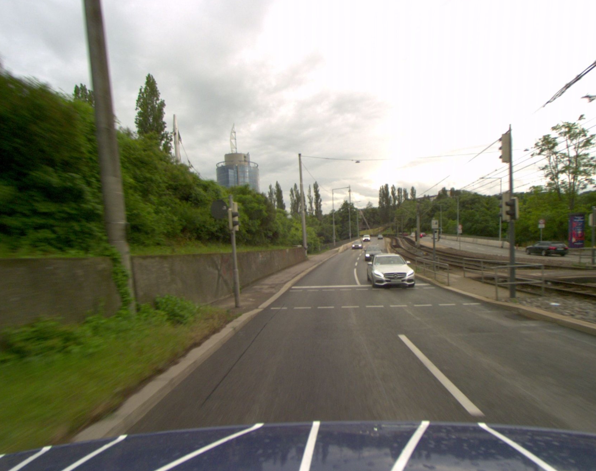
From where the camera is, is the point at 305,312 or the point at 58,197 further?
the point at 305,312

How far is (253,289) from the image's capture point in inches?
591

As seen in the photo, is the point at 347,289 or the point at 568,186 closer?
the point at 347,289

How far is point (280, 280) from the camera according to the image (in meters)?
17.7

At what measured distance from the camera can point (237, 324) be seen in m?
7.63

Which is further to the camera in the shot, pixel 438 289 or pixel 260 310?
pixel 438 289

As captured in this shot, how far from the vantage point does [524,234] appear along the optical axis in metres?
43.5

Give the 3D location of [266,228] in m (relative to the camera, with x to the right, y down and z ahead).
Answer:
(-2.23, -0.45, 24.26)

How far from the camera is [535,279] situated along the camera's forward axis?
13280 mm

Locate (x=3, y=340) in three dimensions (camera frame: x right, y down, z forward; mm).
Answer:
(-3507, 1265, 4002)

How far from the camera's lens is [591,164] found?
120ft

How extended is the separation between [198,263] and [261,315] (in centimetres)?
274

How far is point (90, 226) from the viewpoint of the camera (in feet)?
24.9

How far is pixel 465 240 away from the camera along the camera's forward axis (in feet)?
211

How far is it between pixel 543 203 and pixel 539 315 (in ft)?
146

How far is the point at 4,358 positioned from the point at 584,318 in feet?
33.4

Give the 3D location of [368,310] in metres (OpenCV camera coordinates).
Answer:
(2.17, 2.30, 9.56)

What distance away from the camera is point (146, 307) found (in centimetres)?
714

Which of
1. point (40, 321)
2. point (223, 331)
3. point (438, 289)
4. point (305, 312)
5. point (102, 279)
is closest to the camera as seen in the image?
point (40, 321)

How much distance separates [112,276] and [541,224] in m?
46.0

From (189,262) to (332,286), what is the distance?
858 centimetres

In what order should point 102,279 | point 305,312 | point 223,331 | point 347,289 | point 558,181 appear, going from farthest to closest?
1. point 558,181
2. point 347,289
3. point 305,312
4. point 223,331
5. point 102,279

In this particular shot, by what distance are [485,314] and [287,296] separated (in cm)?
707
